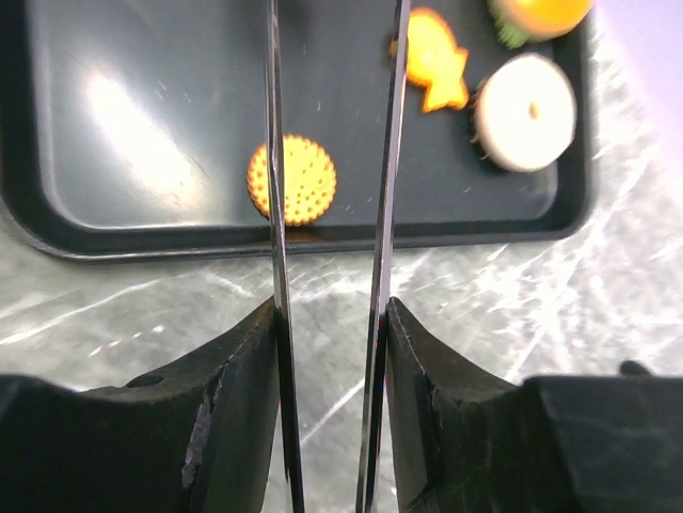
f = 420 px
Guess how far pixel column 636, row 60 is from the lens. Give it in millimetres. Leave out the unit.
329
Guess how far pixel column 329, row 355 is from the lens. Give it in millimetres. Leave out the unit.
245
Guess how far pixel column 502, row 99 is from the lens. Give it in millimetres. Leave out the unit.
255
